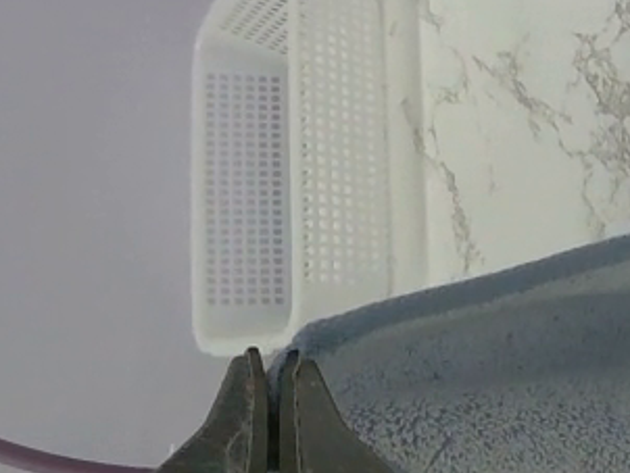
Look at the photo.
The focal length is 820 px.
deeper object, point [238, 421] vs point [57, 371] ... point [57, 371]
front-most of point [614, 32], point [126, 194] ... point [614, 32]
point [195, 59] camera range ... 866 mm
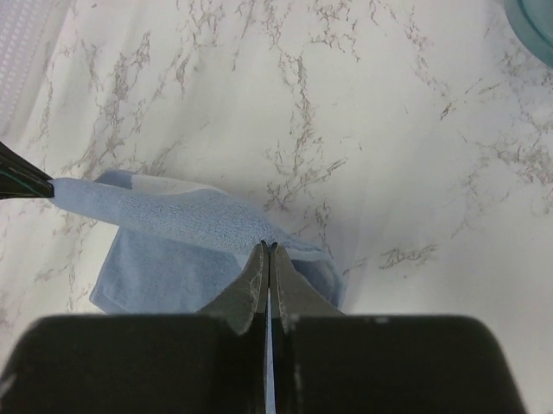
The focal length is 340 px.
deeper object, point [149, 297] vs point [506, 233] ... point [149, 297]
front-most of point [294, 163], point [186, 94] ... point [294, 163]
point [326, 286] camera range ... 229 mm
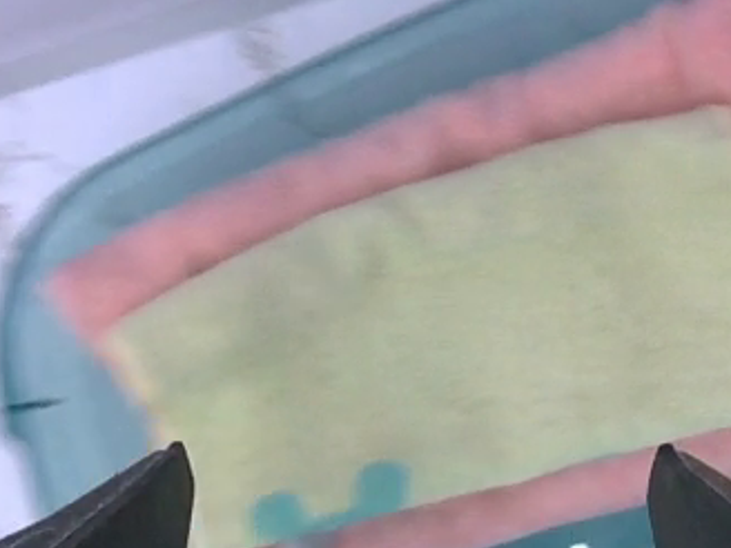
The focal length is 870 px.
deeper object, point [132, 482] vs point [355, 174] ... point [355, 174]
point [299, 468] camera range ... 338 mm
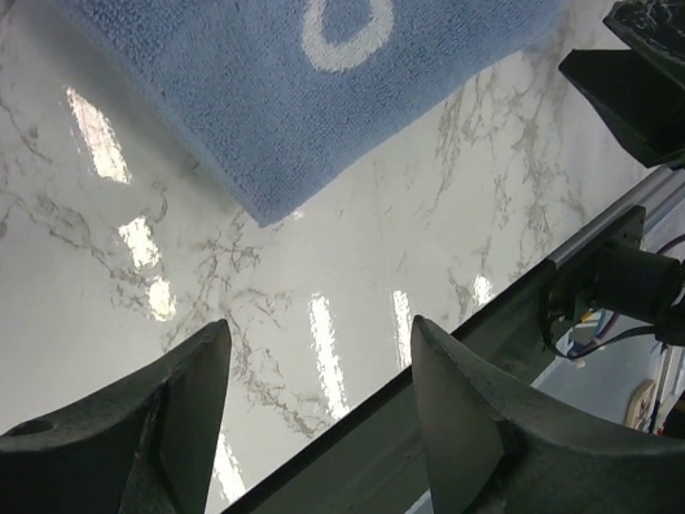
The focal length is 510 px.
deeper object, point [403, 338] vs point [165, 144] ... point [403, 338]
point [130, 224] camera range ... 182 mm
